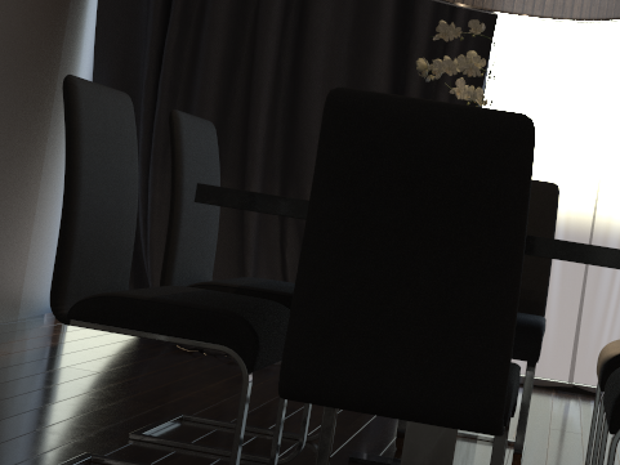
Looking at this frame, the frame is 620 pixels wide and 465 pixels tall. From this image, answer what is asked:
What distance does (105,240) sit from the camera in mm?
2860

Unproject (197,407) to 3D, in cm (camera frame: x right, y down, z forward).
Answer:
(-38, 60, 399)

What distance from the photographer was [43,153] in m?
5.50

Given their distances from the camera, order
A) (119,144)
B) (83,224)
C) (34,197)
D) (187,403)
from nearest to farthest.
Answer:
1. (83,224)
2. (119,144)
3. (187,403)
4. (34,197)

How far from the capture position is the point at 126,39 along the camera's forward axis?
5.82 m

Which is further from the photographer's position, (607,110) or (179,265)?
(607,110)

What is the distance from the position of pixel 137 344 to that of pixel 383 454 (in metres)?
1.94

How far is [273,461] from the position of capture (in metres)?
2.96

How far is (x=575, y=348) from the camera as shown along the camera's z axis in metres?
5.62

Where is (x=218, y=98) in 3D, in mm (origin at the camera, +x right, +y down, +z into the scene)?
(-435, -652, 5593)

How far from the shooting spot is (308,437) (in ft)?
12.0

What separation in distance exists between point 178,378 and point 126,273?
1.57m

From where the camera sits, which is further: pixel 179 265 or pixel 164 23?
pixel 164 23

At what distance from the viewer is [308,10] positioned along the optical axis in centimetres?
557

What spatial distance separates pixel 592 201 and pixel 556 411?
1.19 m

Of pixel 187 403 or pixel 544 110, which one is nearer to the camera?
pixel 187 403

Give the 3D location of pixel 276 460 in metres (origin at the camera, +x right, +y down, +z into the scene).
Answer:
(-0.08, 0.59, 2.98)

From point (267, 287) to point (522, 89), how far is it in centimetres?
270

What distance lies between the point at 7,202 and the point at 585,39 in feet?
9.43

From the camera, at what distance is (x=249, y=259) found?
5483 mm

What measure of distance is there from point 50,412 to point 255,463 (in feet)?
2.34

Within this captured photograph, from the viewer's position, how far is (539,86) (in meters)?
5.67

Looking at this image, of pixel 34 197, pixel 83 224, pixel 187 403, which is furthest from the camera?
pixel 34 197
